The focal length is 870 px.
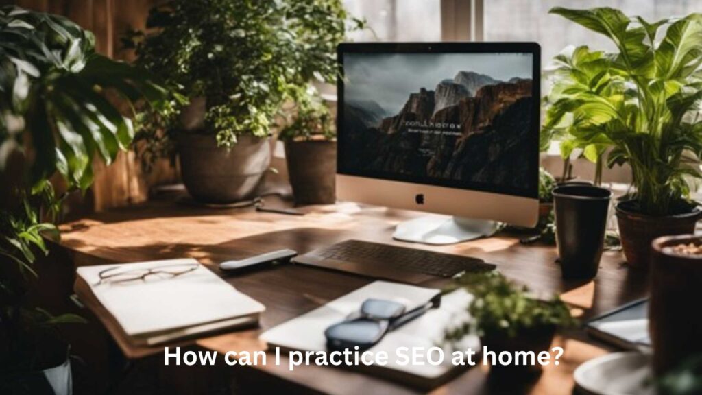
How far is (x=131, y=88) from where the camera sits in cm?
158

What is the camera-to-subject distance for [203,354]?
1.38 metres

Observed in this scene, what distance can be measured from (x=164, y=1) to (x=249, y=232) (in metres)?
0.93

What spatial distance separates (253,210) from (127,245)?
481 millimetres

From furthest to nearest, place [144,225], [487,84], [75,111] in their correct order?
[144,225] > [487,84] > [75,111]

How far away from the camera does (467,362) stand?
127 centimetres

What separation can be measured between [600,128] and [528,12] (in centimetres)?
64

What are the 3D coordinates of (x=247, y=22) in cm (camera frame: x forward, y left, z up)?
(236, 28, 47)

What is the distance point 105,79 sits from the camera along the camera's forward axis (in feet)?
5.17

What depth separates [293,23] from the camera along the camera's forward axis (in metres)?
2.50

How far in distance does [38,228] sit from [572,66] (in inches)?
49.1

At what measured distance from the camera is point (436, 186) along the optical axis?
200 cm

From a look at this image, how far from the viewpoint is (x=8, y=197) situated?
229 centimetres

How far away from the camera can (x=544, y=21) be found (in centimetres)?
229

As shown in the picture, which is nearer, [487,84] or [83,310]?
[487,84]

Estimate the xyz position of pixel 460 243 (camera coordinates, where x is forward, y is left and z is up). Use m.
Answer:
(2.02, -0.25, -0.11)

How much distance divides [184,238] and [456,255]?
0.69 meters

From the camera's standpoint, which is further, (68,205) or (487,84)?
(68,205)

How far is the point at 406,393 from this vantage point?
3.93ft

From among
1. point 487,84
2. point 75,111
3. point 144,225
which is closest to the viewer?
point 75,111

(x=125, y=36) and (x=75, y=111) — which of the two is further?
(x=125, y=36)

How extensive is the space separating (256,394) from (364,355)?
0.90 m

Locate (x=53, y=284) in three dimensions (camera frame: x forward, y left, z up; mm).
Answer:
(2316, 794, -233)
